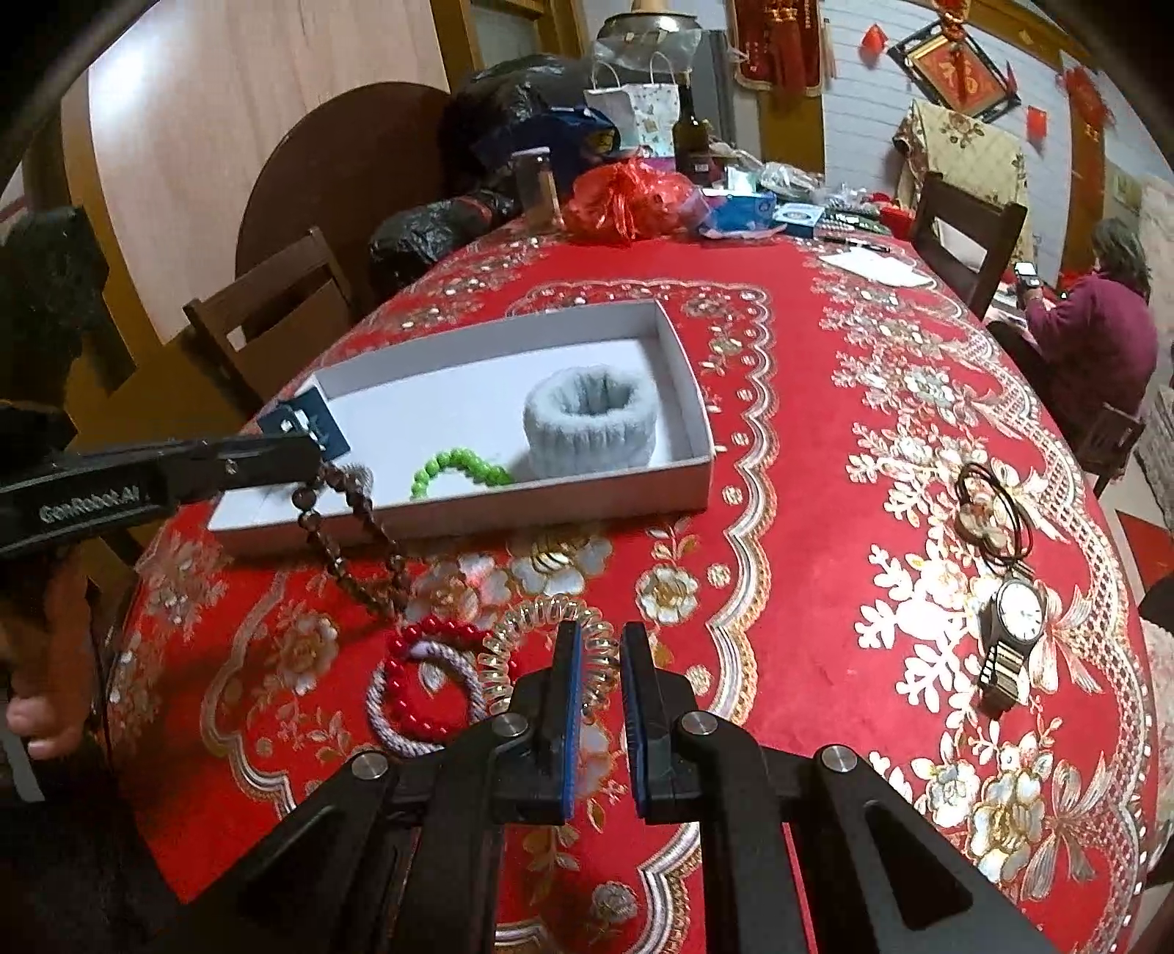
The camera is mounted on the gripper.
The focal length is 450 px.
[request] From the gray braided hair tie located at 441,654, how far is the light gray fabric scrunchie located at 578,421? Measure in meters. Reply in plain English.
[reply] Around 0.126 metres, point to point.
